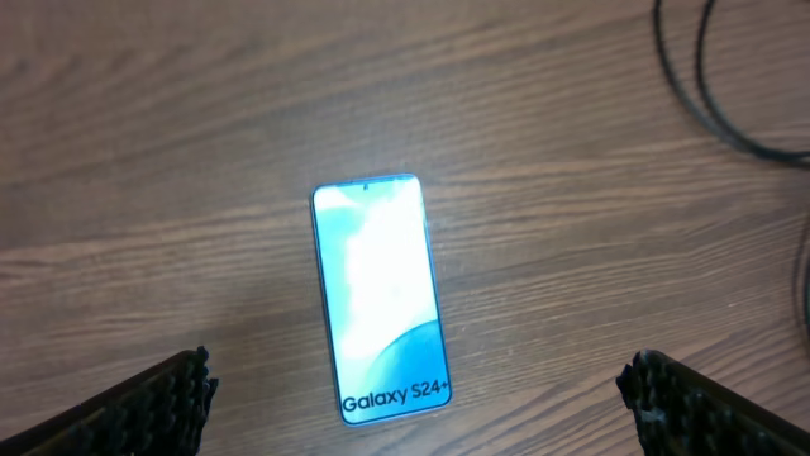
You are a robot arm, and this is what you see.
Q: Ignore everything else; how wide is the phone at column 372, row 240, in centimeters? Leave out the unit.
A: 7.6
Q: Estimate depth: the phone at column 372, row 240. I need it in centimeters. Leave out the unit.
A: 28.3
